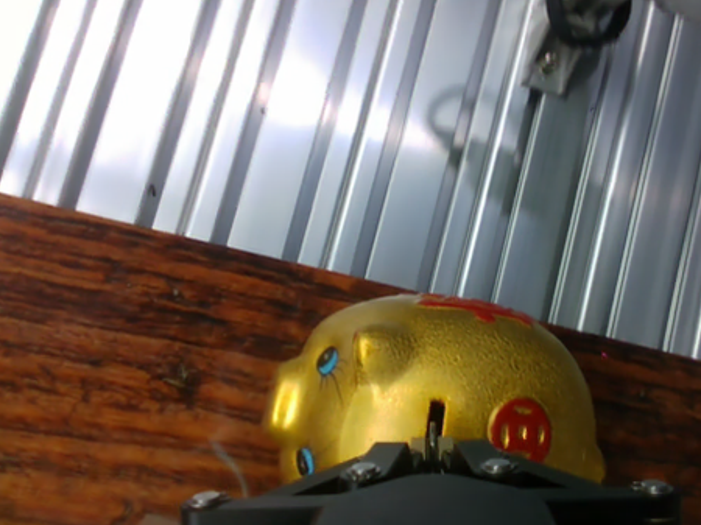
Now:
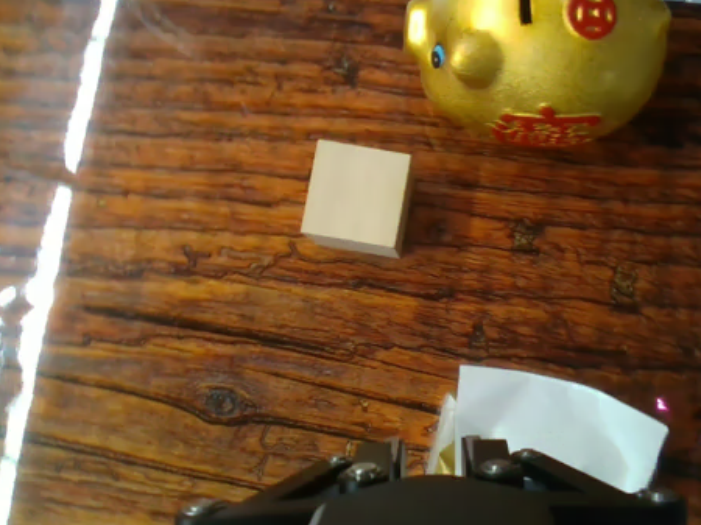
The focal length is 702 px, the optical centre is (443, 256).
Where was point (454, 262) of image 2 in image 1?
out of view
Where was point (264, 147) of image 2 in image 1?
[51, 482]
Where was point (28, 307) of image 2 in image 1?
out of view
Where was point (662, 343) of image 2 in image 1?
out of view
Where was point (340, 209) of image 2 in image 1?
out of view
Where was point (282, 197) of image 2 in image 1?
out of view
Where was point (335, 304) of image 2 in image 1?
out of view
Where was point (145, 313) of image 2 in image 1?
out of view
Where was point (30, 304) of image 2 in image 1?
out of view
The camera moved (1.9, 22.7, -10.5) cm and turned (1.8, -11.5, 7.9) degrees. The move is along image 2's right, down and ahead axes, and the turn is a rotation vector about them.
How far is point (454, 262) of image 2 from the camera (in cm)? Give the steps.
In image 1: out of view, so can't triangulate
Estimated depth ≈ 48.8 cm
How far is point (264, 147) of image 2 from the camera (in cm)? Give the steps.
In image 1: (51, 482)
Lens distortion: small
Corrected for the turn = (51, 482) rotated by (-1.8, 11.5, -7.9) degrees = (248, 526)
Disparity in y = 526 - 147 = 379 px
Pixels from centre = 526 - 256 = 270 px
Depth = (focal length · move down - pixels from centre · move ahead) / disparity = (702 · 22.7 - 270 · (-10.5)) / 379 = (15935.4 - (-2835)) / 379 = 18770.4 / 379 = 49.5 cm
